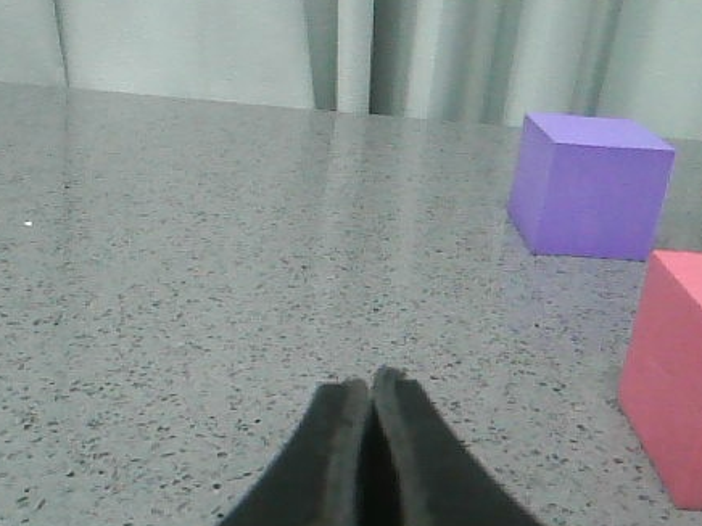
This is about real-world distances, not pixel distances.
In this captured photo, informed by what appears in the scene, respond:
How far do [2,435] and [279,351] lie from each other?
0.097m

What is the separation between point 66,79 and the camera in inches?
24.87

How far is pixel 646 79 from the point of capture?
0.653 meters

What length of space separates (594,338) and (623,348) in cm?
1.2

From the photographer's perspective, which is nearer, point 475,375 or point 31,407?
point 31,407

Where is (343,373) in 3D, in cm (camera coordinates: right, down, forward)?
(-0.3, 4.0, 28.6)

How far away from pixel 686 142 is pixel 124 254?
0.478 metres

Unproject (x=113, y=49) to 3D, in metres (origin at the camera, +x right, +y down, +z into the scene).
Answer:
(-0.185, -0.167, 0.622)

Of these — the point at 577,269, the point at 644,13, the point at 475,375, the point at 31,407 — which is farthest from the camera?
the point at 644,13

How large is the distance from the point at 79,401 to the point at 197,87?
42.0 centimetres

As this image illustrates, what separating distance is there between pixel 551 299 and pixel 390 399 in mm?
256

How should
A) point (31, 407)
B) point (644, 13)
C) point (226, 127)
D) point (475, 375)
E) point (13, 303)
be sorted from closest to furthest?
point (31, 407), point (475, 375), point (13, 303), point (226, 127), point (644, 13)

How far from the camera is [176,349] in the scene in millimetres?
292

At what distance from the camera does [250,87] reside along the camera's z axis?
2.081ft

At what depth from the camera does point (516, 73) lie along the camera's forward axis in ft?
2.142

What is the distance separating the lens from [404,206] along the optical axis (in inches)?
17.80

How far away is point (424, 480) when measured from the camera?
8.8 cm

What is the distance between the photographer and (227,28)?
0.615 metres

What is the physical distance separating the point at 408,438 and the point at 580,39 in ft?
1.976

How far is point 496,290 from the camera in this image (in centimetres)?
36.0

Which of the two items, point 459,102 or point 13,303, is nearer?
point 13,303

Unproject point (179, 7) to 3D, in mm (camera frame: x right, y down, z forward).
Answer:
(-131, -196, 608)

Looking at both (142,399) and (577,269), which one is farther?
(577,269)
